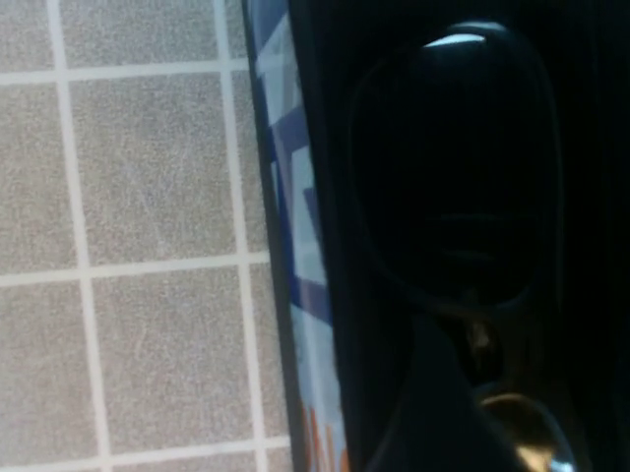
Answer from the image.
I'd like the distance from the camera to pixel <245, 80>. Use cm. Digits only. 14.4
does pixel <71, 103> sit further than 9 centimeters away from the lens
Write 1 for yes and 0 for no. 1
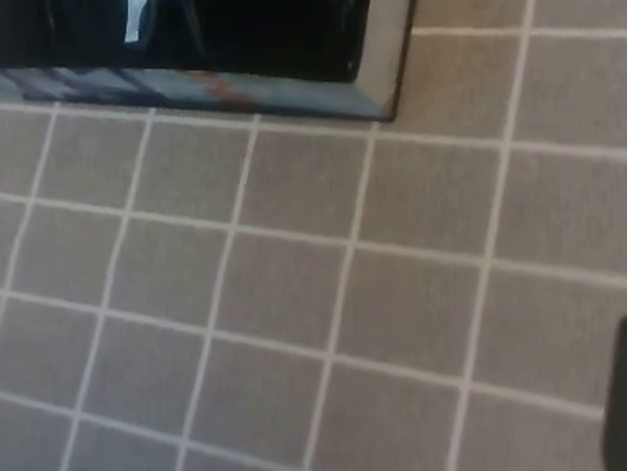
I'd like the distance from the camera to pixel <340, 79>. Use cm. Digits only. 31.4
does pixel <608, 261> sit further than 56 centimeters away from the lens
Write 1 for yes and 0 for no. 0
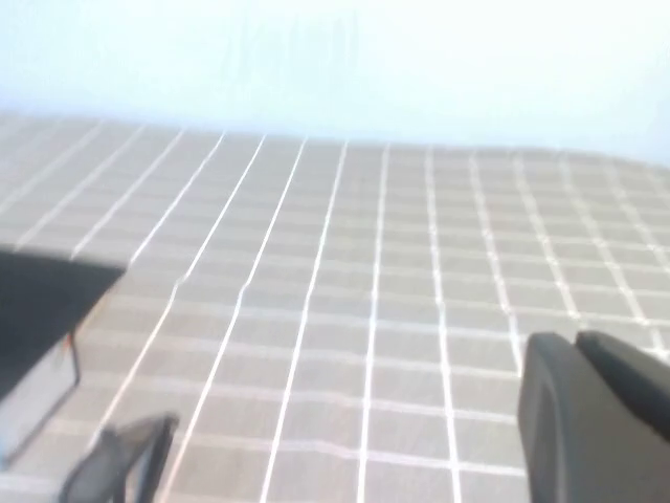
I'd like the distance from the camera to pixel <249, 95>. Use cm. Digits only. 75.6
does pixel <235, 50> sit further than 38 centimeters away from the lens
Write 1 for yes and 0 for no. 1
